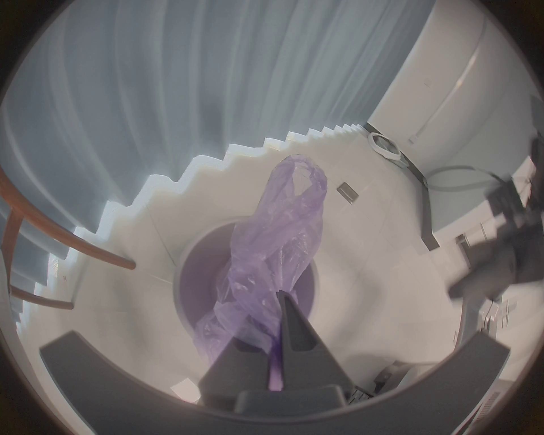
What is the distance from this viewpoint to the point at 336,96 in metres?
0.735

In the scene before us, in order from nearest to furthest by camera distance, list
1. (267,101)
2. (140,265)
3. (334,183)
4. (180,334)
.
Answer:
(180,334)
(140,265)
(267,101)
(334,183)

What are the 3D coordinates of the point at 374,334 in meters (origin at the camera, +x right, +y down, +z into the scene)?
(0.404, 0.457, 0.409)

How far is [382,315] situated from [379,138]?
1742 mm

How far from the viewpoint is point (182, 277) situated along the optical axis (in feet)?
0.621

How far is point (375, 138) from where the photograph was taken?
1.340 m

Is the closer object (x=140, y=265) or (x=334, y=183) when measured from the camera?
(x=140, y=265)

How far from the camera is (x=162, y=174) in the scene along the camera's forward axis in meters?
0.472

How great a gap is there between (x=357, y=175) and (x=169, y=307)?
114.1cm

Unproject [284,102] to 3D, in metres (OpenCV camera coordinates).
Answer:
(0.058, -0.547, 0.583)

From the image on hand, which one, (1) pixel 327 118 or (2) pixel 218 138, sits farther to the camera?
(1) pixel 327 118

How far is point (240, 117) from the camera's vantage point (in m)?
0.547

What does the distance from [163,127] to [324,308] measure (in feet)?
2.427

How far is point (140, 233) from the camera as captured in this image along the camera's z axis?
1.305 feet

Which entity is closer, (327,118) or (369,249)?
(369,249)

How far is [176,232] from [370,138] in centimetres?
185.8

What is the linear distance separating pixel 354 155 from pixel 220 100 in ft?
3.396

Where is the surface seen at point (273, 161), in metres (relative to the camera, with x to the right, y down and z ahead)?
(0.011, -0.285, 0.717)

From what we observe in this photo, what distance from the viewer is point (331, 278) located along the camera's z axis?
19.29 inches

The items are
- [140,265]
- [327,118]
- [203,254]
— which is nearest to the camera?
[203,254]

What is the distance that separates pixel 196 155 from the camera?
565 millimetres

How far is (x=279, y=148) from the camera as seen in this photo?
0.784 metres

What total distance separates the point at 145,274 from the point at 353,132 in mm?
1905
